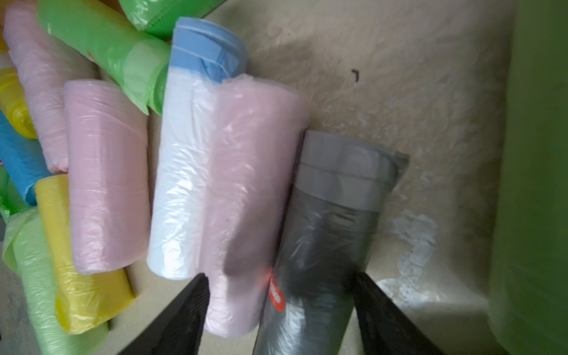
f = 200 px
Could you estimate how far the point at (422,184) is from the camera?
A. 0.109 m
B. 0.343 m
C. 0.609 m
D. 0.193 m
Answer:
A
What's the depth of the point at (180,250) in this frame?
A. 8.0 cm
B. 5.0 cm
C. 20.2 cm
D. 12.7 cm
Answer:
D
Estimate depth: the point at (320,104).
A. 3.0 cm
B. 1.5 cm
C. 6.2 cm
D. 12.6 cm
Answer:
D
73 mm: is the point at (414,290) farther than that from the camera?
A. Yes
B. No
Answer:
A
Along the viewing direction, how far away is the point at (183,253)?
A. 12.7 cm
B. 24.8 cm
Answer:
A
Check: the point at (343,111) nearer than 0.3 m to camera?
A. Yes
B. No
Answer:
A
